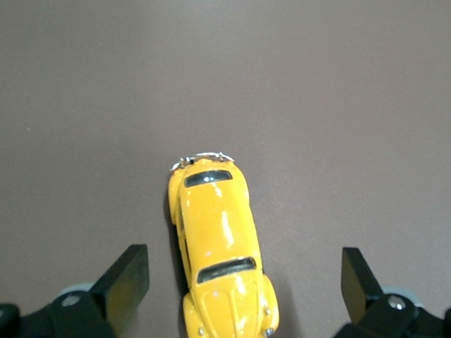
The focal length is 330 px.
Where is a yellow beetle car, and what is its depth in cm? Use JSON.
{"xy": [230, 301], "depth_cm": 16.1}
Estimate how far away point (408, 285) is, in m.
0.210
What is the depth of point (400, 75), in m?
0.298
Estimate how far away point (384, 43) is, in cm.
31.4
